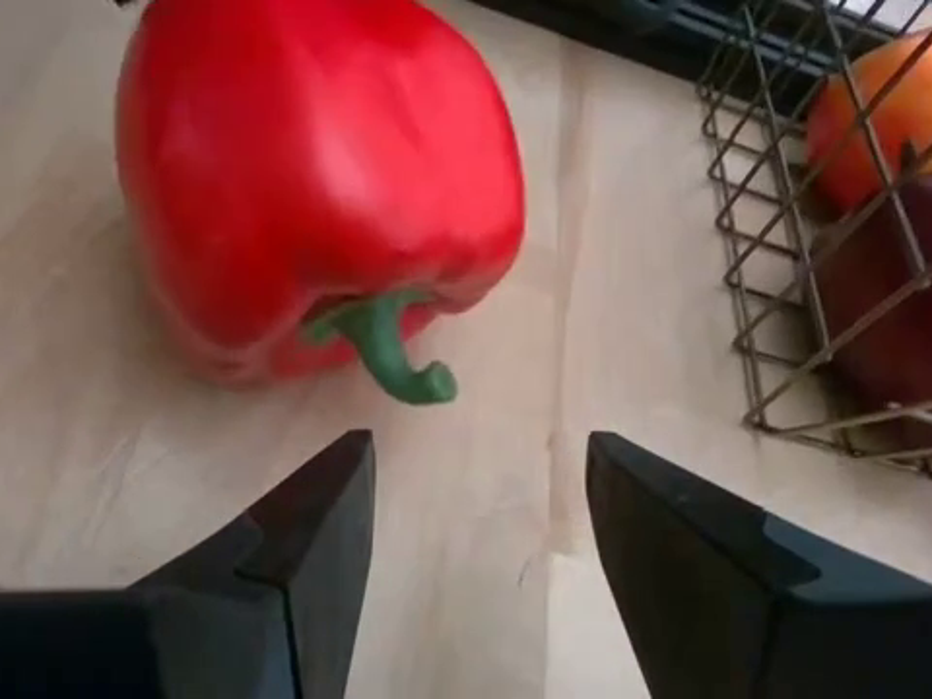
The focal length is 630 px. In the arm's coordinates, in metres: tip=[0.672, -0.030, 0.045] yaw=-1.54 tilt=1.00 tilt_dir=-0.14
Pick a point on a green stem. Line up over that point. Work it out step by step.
Green stem: pixel (379, 350)
Spot straight below the gripper: (428, 528)
Error right in the image ≈ -0.020 m
Error up in the image ≈ 0.018 m
Image right, in the arm's axes = (cos(yaw), sin(yaw)) = (cos(-1.54), sin(-1.54)) = (0.031, -1.000)
Image up, in the arm's axes = (-sin(yaw), cos(yaw)) = (1.000, 0.031)
Move = error right × image right + error up × image up = -0.020 × (0.031, -1.000) + 0.018 × (1.000, 0.031) = (0.017, 0.021) m
Goal = tip + move = (0.672, -0.030) + (0.017, 0.021) = (0.689, -0.009) m
Distance to move = √(0.017² + 0.021²) = 0.027 m
Already lined up (within 0.02 m)? 0.027 ≥ 0.02, so no
